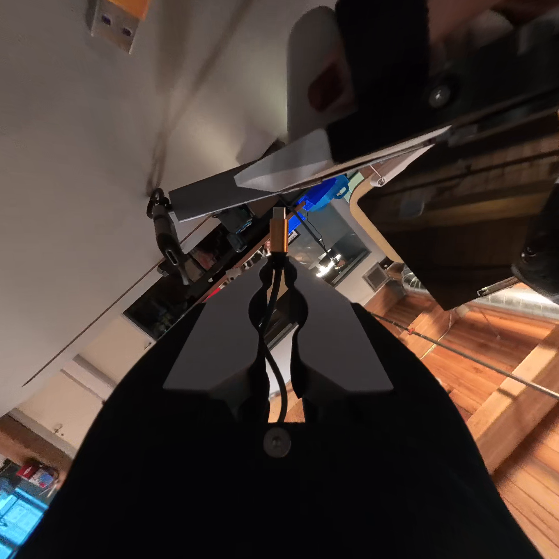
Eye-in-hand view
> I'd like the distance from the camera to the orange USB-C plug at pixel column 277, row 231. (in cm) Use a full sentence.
The orange USB-C plug at pixel column 277, row 231 lies at roughly 14.4 centimetres from the camera.
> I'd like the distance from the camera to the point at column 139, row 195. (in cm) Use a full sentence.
The point at column 139, row 195 lies at roughly 18.9 centimetres from the camera.
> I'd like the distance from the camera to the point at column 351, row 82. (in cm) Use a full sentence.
The point at column 351, row 82 lies at roughly 8.9 centimetres from the camera.
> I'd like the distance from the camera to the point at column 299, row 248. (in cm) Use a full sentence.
The point at column 299, row 248 lies at roughly 408.2 centimetres from the camera.
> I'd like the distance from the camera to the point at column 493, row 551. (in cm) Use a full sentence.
The point at column 493, row 551 lies at roughly 3.7 centimetres from the camera.
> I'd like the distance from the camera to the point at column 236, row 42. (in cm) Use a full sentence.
The point at column 236, row 42 lies at roughly 13.2 centimetres from the camera.
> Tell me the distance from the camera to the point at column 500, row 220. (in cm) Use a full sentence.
Along the camera's viewing axis, the point at column 500, row 220 is 48.9 centimetres out.
